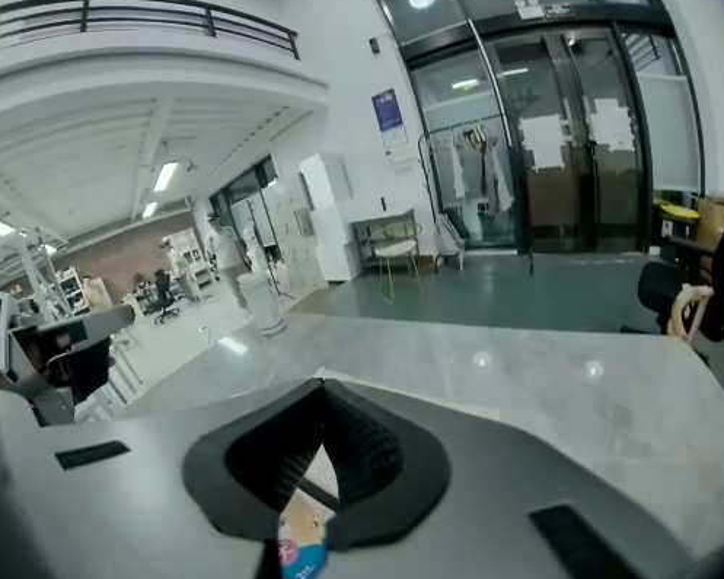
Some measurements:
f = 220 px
Measured from the camera, the closer of point [284, 95] and point [366, 164] is point [284, 95].
Point [529, 286] is at a depth of 1.77 metres.
In this image, the depth of point [395, 309] is roughly 1.98 metres.
From the viewpoint of this photo, point [427, 292] is 2.12 metres away.
